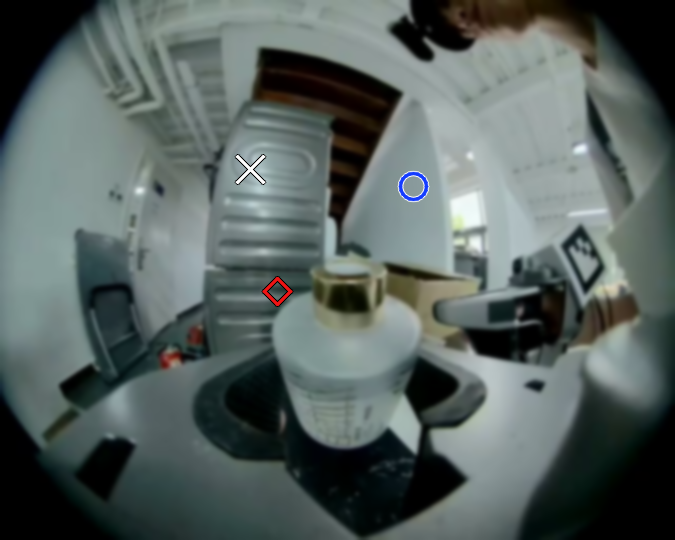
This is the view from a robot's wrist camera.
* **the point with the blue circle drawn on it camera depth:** 114.6 cm
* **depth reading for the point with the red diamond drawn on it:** 59.0 cm
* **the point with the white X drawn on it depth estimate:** 52.7 cm
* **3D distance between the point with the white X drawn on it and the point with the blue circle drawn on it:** 117.5 cm
